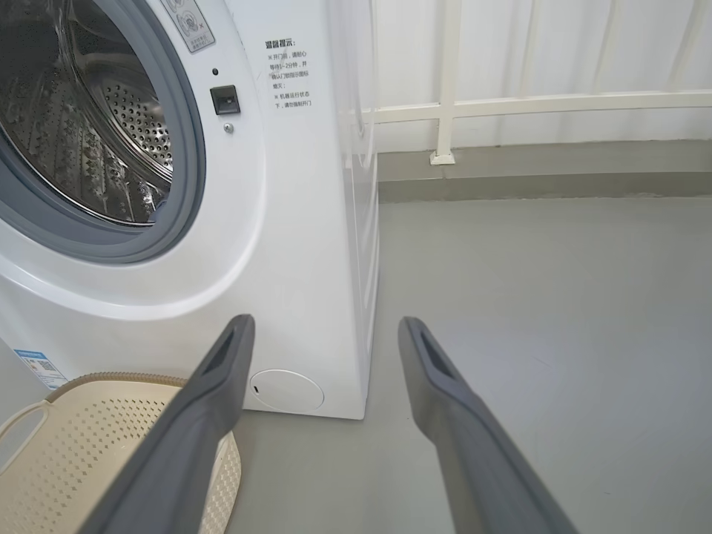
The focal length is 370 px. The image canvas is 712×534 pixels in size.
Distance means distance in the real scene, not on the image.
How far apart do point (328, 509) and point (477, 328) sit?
0.41 m

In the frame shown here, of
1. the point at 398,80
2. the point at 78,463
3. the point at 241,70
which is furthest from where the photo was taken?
the point at 398,80

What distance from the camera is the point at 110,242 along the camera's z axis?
1.327 ft

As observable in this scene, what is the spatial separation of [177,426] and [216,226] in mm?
339

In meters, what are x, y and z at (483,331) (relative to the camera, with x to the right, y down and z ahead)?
(0.233, 0.119, 0.692)

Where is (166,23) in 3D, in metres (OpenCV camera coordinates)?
(-0.146, -0.189, 0.260)

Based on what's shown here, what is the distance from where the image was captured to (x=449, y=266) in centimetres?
85.2

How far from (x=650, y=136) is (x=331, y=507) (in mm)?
1347

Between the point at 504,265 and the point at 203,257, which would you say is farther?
the point at 504,265

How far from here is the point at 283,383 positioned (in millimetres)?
497

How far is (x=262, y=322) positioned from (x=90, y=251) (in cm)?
22.9

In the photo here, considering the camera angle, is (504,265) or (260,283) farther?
(504,265)

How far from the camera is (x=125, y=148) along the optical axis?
56.9cm

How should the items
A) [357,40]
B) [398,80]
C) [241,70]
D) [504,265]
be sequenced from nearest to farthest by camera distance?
[241,70]
[357,40]
[504,265]
[398,80]

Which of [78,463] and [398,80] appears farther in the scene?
[398,80]

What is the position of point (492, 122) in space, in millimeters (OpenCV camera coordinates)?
(420, -443, 1153)

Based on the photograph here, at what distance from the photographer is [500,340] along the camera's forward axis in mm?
672

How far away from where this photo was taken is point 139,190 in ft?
1.83

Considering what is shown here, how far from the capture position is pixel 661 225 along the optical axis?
0.92 meters

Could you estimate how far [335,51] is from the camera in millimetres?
264

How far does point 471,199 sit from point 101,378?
981mm

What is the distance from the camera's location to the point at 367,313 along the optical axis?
52.4cm

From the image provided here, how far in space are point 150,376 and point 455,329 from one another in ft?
1.71
